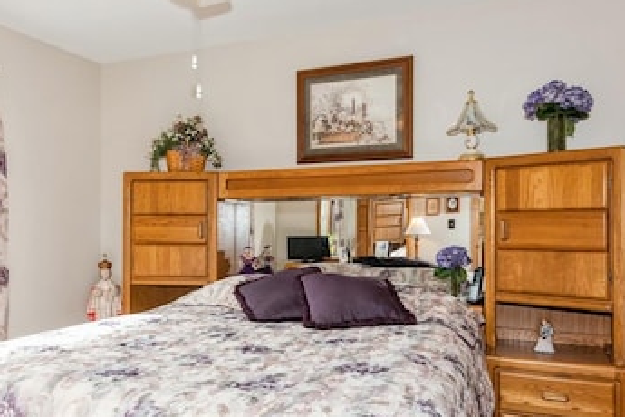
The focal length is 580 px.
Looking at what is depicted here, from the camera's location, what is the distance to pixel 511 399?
286cm

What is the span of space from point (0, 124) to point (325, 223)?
6.90 feet

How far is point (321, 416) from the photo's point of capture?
1420 mm

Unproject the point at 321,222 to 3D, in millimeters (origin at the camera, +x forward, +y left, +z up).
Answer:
(3579, -45, -86)

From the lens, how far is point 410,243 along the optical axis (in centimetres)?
339

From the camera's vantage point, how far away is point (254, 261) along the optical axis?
3713mm

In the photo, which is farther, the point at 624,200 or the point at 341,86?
the point at 341,86

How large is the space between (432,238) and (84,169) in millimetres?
2621

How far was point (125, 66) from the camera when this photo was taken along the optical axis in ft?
14.6

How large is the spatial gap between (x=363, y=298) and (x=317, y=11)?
1822 millimetres

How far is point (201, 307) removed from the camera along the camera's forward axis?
10.3 feet

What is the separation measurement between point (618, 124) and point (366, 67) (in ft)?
4.67

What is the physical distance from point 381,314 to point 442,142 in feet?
4.42

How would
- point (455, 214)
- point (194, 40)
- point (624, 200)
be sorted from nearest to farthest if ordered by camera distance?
1. point (624, 200)
2. point (455, 214)
3. point (194, 40)

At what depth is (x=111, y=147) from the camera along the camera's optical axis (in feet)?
14.7

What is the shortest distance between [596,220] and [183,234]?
7.63 ft

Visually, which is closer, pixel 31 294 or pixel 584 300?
pixel 584 300

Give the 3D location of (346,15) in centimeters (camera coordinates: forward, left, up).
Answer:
(367, -20, 118)

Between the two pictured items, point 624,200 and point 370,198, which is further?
point 370,198

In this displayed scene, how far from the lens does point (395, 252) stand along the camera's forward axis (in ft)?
11.2

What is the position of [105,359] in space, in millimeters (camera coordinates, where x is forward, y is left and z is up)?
(1890, 699, -511)

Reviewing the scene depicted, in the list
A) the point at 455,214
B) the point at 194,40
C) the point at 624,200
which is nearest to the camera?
the point at 624,200

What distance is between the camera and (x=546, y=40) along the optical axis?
3405 millimetres
